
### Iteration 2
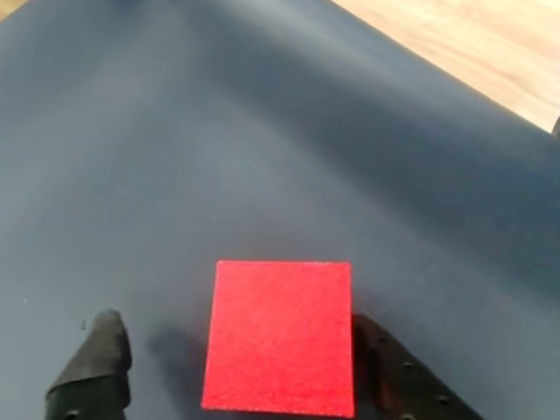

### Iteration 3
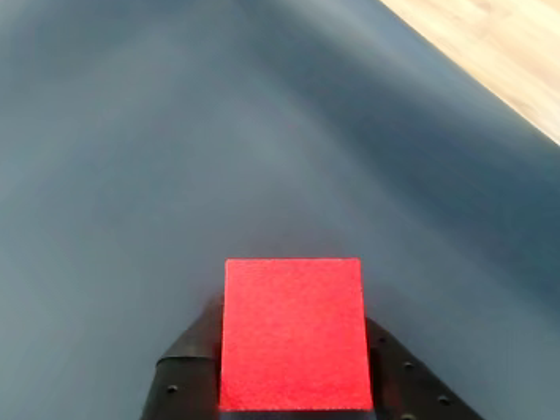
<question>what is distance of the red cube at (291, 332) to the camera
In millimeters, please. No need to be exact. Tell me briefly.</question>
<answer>Roughly 114 millimeters from the viewpoint.</answer>
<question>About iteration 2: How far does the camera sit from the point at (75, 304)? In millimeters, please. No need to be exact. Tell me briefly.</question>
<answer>About 151 millimeters from the camera.</answer>
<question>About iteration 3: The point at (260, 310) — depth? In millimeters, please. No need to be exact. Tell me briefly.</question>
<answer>Somewhere near 116 millimeters.</answer>
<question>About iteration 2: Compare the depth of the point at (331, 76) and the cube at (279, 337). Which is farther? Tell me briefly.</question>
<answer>The point at (331, 76), by depth.</answer>
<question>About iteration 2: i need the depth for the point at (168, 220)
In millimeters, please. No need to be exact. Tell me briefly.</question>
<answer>161 millimeters from the camera.</answer>
